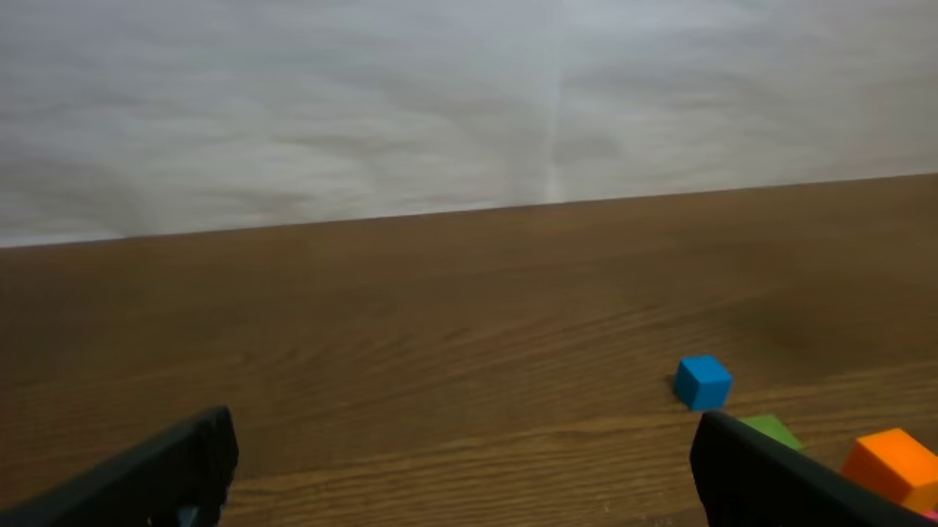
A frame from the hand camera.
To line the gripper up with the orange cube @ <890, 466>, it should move 20.6cm to the right and 11.8cm down.
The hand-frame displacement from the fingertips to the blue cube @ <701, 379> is 15.6cm to the right, 14.4cm down and 19.7cm forward.
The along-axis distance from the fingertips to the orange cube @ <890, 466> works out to 10.6cm.
